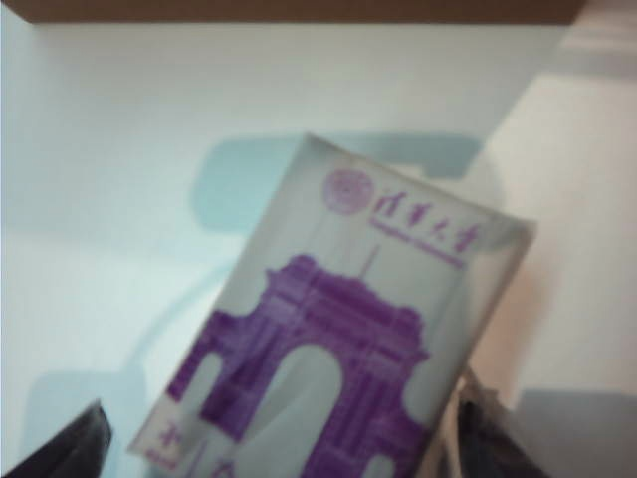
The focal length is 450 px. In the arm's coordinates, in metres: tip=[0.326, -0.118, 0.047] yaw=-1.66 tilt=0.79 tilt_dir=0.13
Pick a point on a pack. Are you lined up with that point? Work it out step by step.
Pack: at (343, 349)
Where the gripper would land if lowered straight down: (282, 421)
Error right in the picture ≈ 0.015 m
Error up in the picture ≈ 0.014 m
Picture right, in the arm's axes = (cos(yaw), sin(yaw)) = (cos(-1.66), sin(-1.66)) = (-0.089, -0.996)
Picture up, in the arm's axes = (-sin(yaw), cos(yaw)) = (0.996, -0.089)
Move = error right × picture right + error up × picture up = 0.015 × (-0.089, -0.996) + 0.014 × (0.996, -0.089) = (0.013, -0.016) m
New position = tip + move = (0.326, -0.118) + (0.013, -0.016) = (0.339, -0.134) m
Distance to move = √(0.013² + (-0.016)²) = 0.021 m
Lined up (within 0.02 m)? 0.021 ≥ 0.02, so no
